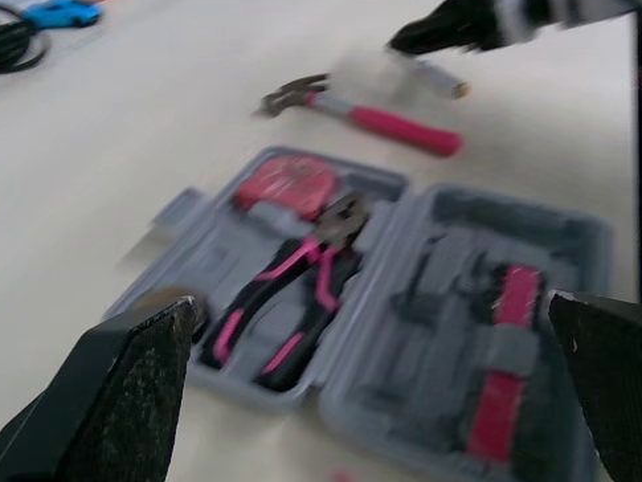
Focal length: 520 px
When you look at this photo, can you tell me which of the two, the surface at (x=261, y=227) or the surface at (x=346, y=276), is positioned farther away from the camera that took it?
[A] the surface at (x=346, y=276)
[B] the surface at (x=261, y=227)
Answer:
[B]
Distance, the surface at (x=137, y=368) to the surface at (x=261, y=227)?
[A] 0.252 metres
[B] 0.125 metres
[C] 0.062 metres
[D] 0.031 metres
Answer:
[A]
what depth is the surface at (x=252, y=242) at
[A] 0.312 metres
[B] 0.621 metres
Answer:
[A]
